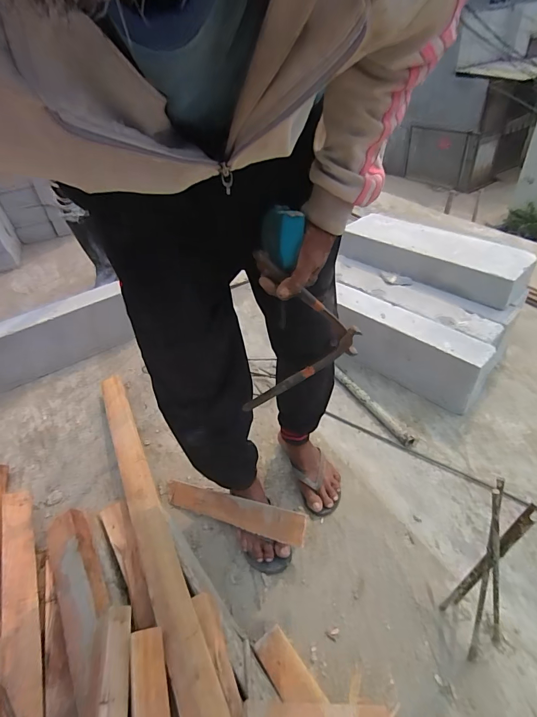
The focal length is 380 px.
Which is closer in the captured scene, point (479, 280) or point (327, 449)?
point (327, 449)

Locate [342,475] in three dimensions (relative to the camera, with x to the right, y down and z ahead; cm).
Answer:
(18.6, 29.5, 95.4)

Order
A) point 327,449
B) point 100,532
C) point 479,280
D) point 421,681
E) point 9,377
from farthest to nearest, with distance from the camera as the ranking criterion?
point 9,377 → point 479,280 → point 327,449 → point 100,532 → point 421,681

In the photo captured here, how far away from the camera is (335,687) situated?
0.649 metres

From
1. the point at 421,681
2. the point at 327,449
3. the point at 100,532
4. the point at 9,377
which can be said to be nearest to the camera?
the point at 421,681

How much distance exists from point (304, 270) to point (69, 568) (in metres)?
0.716

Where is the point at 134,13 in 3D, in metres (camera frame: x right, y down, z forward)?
(-0.060, -0.154, 0.170)

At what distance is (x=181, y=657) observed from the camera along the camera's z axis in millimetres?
586

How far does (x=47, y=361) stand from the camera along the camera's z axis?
134.5 cm

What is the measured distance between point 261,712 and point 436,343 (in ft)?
2.838

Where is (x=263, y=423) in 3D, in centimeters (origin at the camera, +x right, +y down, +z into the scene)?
(-1.6, 18.9, 110.1)

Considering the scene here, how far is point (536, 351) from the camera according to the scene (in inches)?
50.14

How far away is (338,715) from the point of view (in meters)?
0.585

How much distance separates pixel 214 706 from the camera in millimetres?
539

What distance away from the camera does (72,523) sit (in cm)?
80.4

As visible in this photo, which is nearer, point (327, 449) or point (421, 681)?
point (421, 681)

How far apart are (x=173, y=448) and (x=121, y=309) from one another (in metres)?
0.624

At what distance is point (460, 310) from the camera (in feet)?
3.689

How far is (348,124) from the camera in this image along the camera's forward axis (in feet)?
1.441

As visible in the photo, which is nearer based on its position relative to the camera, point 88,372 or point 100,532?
point 100,532

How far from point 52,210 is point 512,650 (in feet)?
9.142

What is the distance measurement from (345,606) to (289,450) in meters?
0.344

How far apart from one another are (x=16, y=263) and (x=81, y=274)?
47.3cm
